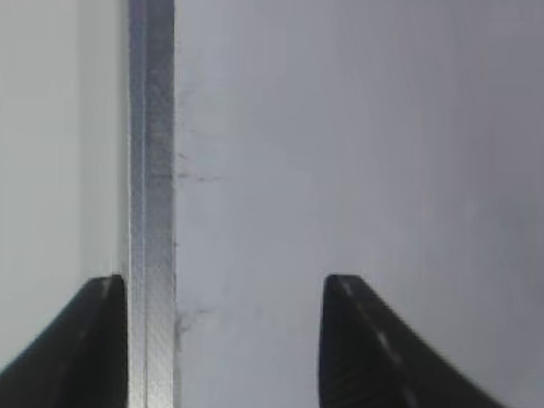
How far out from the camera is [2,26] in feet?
0.724

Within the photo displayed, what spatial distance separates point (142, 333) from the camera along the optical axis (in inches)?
9.85

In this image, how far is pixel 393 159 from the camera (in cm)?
26.5

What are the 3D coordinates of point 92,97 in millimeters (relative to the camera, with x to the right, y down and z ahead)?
(-62, -37, 234)

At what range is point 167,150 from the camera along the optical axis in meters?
0.239

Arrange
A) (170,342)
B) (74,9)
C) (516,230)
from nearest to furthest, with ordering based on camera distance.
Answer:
1. (74,9)
2. (170,342)
3. (516,230)

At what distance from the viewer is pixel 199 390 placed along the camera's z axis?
26.1 cm

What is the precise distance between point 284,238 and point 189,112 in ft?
0.192

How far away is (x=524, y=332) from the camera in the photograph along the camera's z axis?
0.298 meters

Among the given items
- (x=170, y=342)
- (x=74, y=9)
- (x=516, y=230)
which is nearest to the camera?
(x=74, y=9)

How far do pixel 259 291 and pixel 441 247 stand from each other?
74mm

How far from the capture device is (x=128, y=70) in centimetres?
23.3

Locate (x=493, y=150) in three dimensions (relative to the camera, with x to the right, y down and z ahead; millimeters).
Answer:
(85, -21, 277)

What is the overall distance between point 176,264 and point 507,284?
0.134m

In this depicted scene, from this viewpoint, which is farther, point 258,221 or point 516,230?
point 516,230

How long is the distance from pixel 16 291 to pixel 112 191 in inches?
1.86

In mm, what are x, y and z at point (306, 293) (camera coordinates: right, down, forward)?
(13, 33, 266)

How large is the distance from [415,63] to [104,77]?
4.50 inches

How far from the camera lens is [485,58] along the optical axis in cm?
26.8

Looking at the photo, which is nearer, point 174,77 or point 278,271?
point 174,77

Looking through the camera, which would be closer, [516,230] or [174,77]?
[174,77]

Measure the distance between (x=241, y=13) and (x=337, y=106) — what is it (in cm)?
4.9

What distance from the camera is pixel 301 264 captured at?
0.862ft
